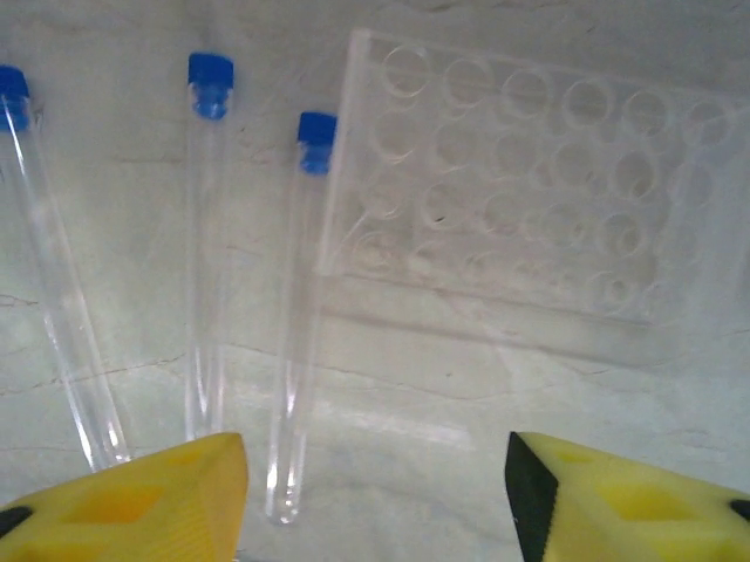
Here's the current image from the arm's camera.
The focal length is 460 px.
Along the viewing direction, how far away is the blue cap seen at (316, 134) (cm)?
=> about 16.8 cm
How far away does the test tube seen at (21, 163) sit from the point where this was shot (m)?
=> about 0.175 m
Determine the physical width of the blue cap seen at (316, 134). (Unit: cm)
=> about 1.3 cm
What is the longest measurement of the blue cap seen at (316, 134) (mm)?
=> about 22 mm
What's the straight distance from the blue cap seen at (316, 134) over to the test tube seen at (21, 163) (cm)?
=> about 11.5 cm
